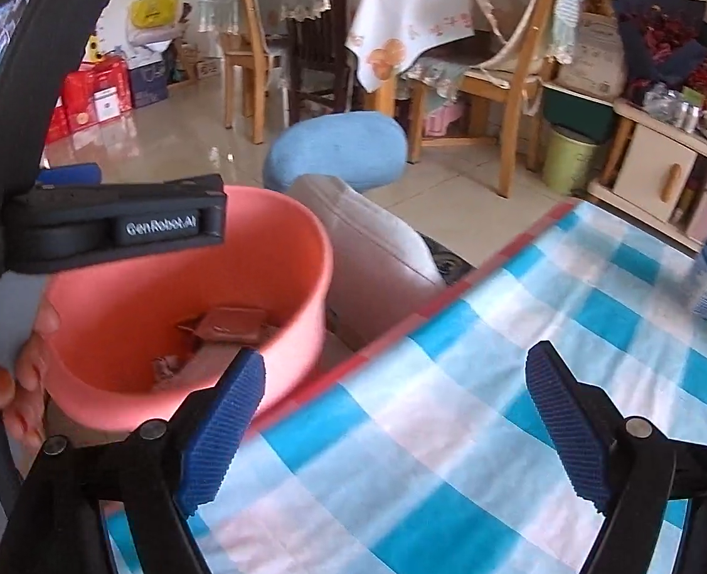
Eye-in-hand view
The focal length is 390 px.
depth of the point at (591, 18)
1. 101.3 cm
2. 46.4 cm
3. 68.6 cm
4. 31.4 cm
1

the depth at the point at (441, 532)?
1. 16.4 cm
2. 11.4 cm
1

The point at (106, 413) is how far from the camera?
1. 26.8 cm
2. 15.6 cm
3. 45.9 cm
2

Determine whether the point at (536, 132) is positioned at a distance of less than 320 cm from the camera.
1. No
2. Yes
2

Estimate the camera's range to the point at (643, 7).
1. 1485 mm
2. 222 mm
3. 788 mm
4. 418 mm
3

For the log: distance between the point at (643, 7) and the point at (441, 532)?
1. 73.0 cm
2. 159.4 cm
2

